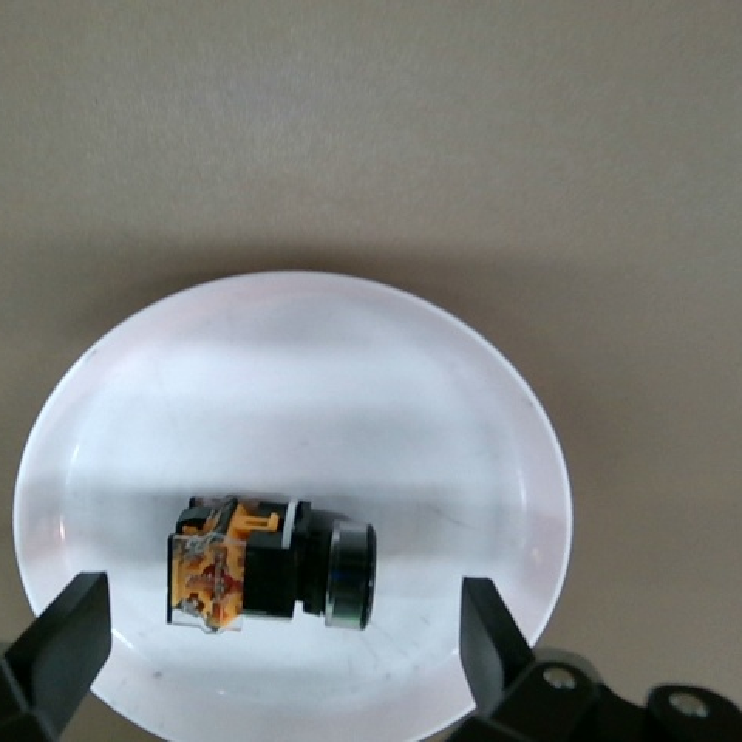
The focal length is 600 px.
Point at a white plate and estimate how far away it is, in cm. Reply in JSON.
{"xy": [337, 393], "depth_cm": 20.5}
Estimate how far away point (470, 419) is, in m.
0.21
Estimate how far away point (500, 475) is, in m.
0.21
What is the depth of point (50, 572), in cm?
20.6
